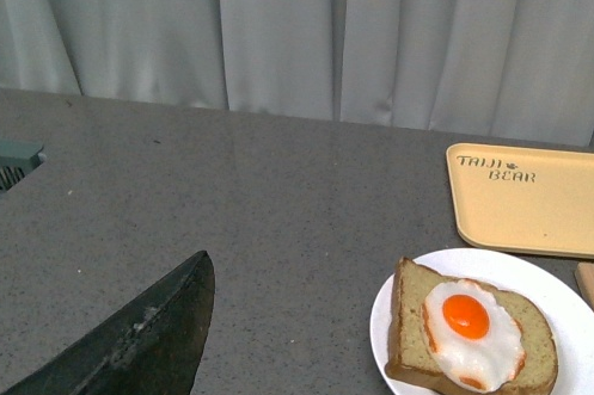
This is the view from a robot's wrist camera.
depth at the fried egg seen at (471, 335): 14.2 in.
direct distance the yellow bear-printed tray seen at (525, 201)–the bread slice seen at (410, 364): 13.3 in.
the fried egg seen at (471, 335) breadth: 3.4 in.
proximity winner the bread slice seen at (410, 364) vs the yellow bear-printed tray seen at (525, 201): The bread slice.
